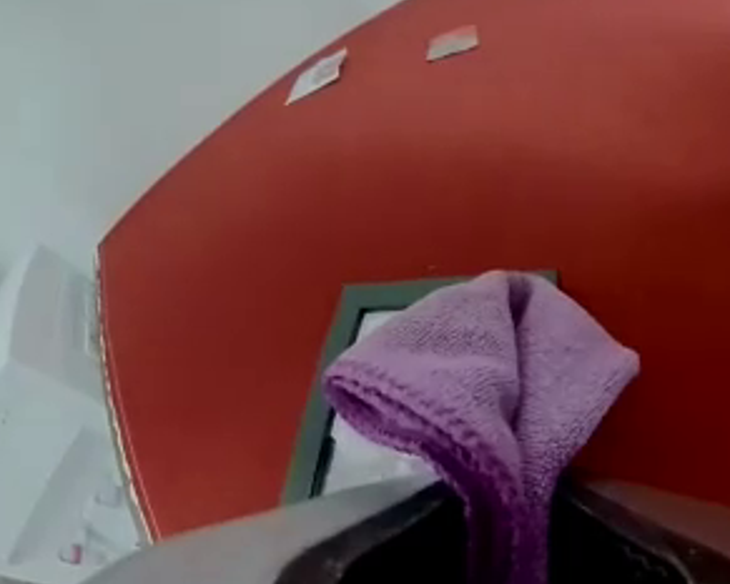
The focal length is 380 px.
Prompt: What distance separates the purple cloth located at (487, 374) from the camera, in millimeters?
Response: 94 mm from the camera.

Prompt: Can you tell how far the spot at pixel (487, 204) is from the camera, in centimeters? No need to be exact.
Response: Estimated at 21 cm.

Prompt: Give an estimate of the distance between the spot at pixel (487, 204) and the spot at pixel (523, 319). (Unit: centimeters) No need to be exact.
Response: Close to 12 cm.

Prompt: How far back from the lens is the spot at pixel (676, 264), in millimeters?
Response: Roughly 130 mm.

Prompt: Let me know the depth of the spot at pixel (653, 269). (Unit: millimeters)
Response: Depth: 136 mm.

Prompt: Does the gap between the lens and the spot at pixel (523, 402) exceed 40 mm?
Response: yes

